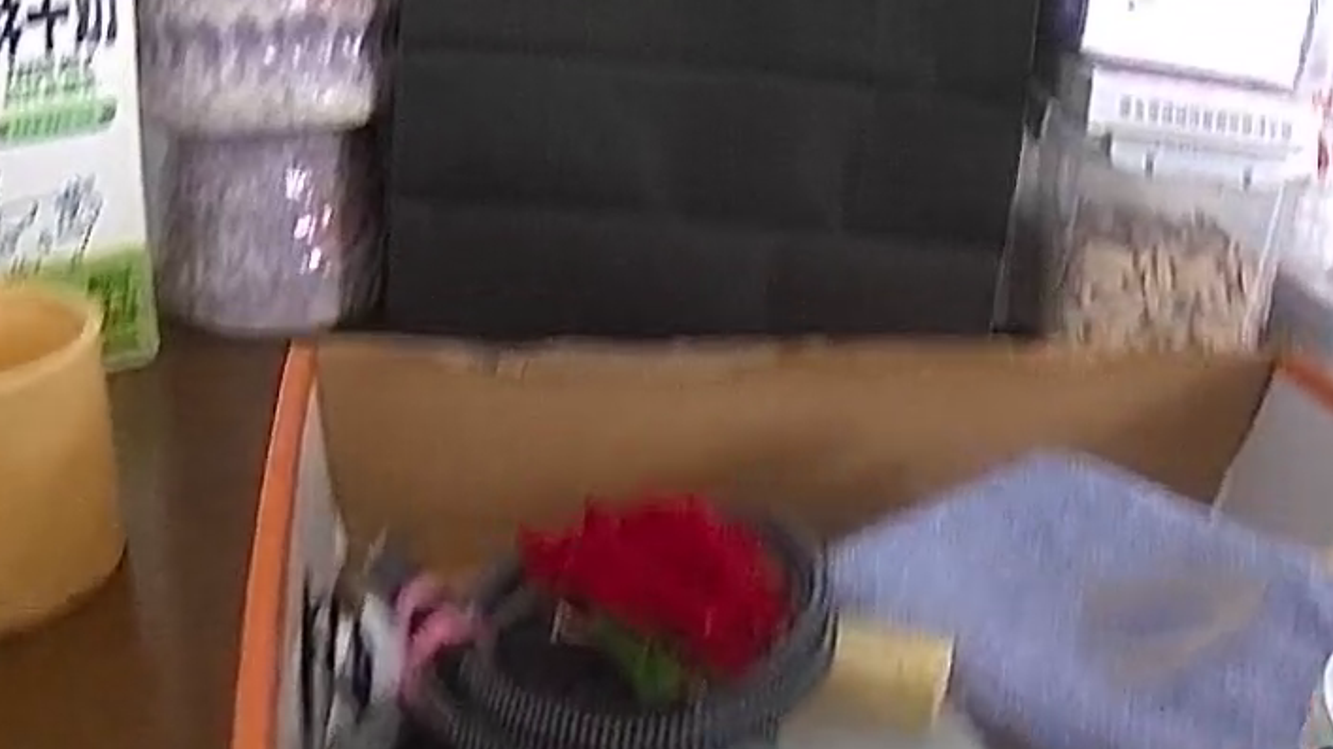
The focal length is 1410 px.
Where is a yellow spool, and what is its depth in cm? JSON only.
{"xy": [892, 680], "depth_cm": 29.3}
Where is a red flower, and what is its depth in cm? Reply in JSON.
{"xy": [662, 585], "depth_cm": 27.4}
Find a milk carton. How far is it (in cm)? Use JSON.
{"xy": [49, 57], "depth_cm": 47.4}
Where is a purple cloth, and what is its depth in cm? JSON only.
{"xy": [1124, 604], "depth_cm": 32.8}
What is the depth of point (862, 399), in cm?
41.9
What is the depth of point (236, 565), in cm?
41.6
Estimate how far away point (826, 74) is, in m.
0.541
